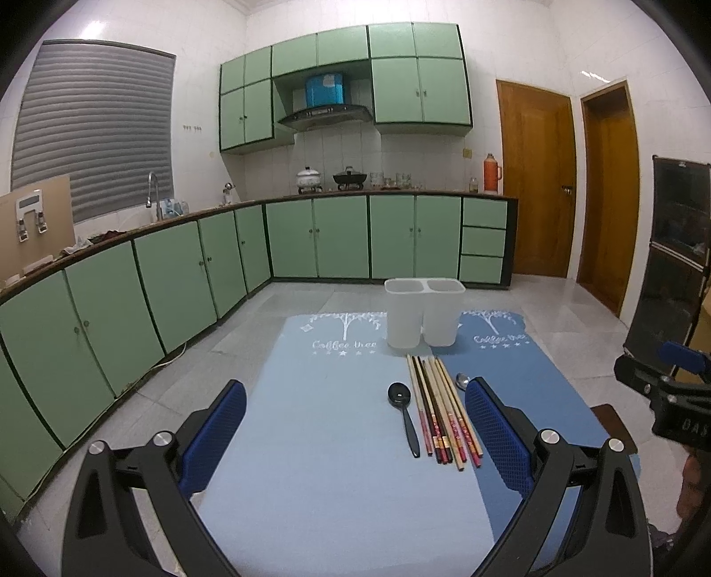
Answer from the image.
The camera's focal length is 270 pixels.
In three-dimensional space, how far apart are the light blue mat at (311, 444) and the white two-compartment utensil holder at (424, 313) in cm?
31.5

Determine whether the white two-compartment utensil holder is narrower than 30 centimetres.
Yes

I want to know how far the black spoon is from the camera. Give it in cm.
36.7

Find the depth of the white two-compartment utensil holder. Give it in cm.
51.1

